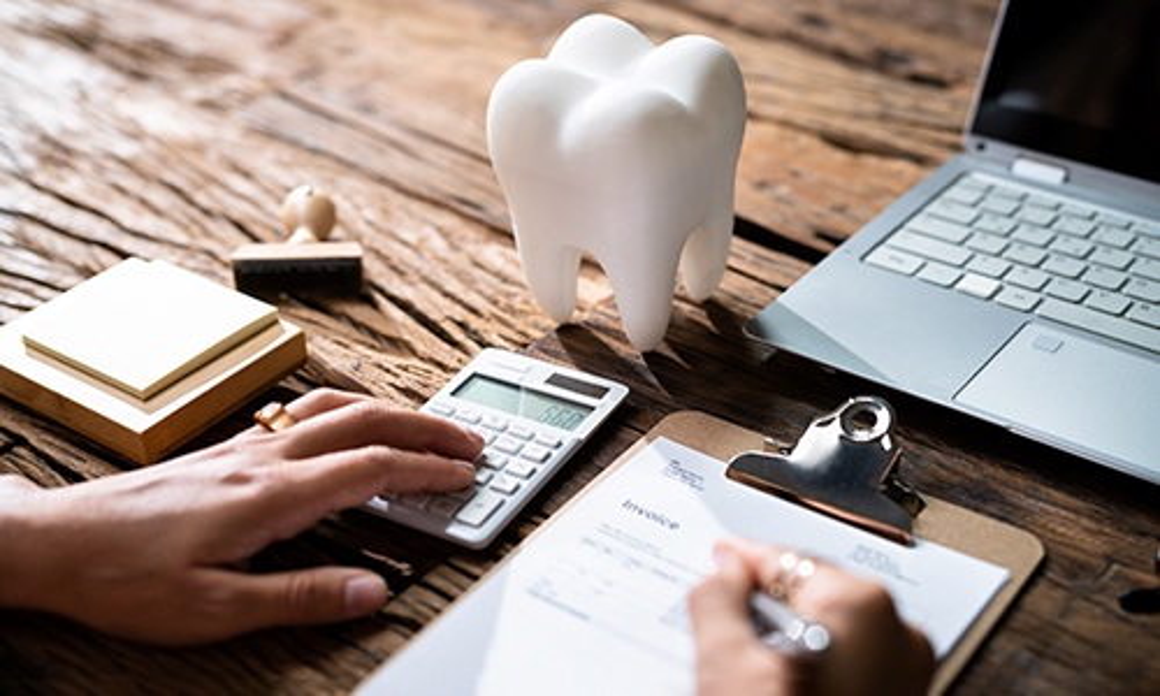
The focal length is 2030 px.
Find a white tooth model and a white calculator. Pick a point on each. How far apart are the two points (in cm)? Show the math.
White tooth model: at (620, 168), depth ≈ 92.2 cm
White calculator: at (511, 437), depth ≈ 91.9 cm
Offset in the image plane ≈ 13.2 cm
Depth offset = 92.2 - 91.9 = 0.3 cm
Straight-line distance = √(offset in the image plane² + depth offset²) = √(13.2² + 0.3²) = 13.2 cm
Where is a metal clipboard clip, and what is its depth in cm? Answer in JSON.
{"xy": [841, 469], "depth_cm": 88.6}
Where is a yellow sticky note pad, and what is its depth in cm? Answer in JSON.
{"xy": [145, 325], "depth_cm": 95.9}
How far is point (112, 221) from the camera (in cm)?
114.7
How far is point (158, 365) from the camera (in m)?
0.932
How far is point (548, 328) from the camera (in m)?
1.034
